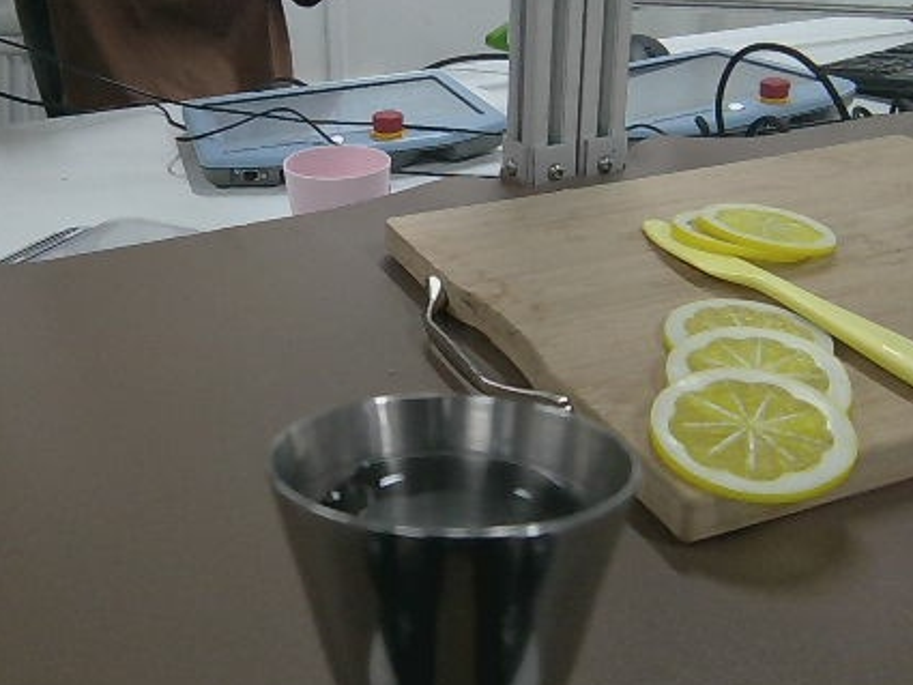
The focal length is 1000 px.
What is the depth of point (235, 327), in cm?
42.4
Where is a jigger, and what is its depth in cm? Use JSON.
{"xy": [488, 574], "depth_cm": 13.7}
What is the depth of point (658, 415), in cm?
30.8
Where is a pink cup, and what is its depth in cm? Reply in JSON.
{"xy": [327, 177], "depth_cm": 73.3}
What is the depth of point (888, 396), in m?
0.33
